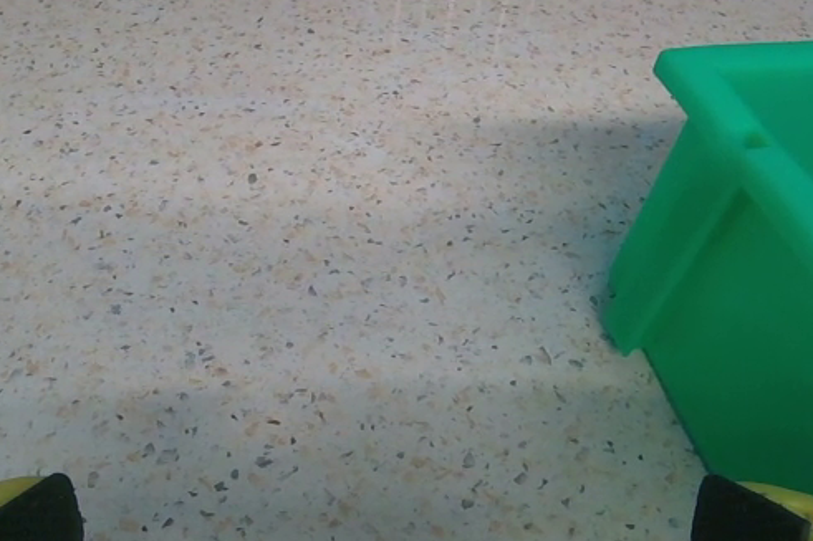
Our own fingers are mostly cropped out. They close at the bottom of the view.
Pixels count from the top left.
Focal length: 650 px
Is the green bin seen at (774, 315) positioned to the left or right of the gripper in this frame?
right
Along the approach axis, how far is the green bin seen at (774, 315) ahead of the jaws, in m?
0.050
